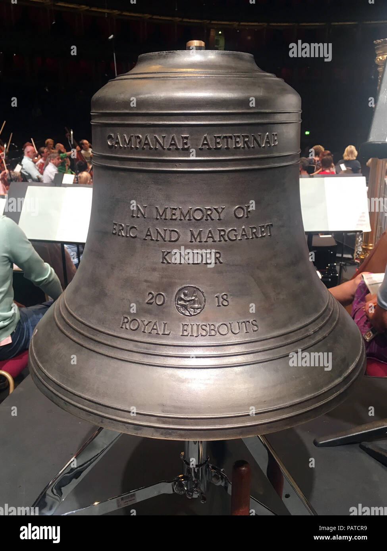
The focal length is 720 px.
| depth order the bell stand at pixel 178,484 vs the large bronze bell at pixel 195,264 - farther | The bell stand. |
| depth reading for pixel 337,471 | 1300 millimetres. |
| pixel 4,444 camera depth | 1365 millimetres. |
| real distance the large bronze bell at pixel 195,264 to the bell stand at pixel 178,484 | 468 millimetres. |
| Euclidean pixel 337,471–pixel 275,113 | 706 millimetres. |
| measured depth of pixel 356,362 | 947 millimetres. |
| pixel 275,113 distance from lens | 901 millimetres. |
